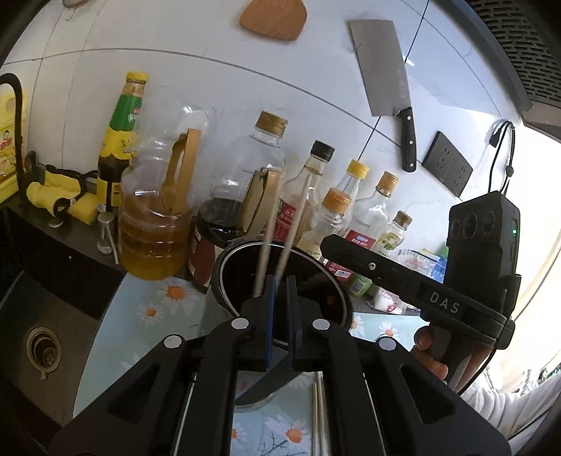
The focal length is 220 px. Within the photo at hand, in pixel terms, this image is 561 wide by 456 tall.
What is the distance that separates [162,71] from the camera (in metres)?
0.24

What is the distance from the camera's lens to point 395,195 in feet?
1.29

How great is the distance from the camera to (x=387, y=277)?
0.409 feet

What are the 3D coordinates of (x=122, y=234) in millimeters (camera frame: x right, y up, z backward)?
(-210, -8, -234)

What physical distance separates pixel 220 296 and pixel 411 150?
38.9 centimetres

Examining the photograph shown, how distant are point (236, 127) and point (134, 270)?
0.868 ft

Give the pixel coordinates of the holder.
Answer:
[224, 281]

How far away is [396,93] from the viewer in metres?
0.28

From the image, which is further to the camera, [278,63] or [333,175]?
[333,175]

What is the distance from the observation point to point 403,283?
111mm

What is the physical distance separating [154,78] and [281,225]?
32.5cm

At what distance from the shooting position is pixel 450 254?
0.16 metres

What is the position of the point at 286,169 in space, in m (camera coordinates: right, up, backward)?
(0.011, 0.098, -0.350)

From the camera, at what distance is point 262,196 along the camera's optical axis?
23.2 cm

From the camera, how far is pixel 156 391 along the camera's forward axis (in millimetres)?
42

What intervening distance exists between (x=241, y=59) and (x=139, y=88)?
16.0 cm

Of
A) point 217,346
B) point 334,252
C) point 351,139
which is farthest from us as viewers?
point 351,139

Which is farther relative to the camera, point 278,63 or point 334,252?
point 278,63
